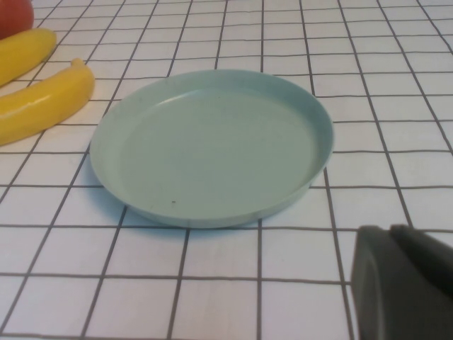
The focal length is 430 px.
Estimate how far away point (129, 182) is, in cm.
34.4
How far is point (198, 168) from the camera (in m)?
0.35
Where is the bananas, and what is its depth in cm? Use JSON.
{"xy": [43, 98], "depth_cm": 39.2}
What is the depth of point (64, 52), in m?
0.54
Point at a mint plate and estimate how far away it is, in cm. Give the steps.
Location: (211, 142)
Opposite edges: (90, 155), (333, 142)
Span in the image = sqrt((333 - 90)**2 + (155 - 142)**2) = 243 px
Real span ~ 19.6 cm
Distance = focal length * real span / span in the image = 430 * 19.6 / 243 = 34.7 cm
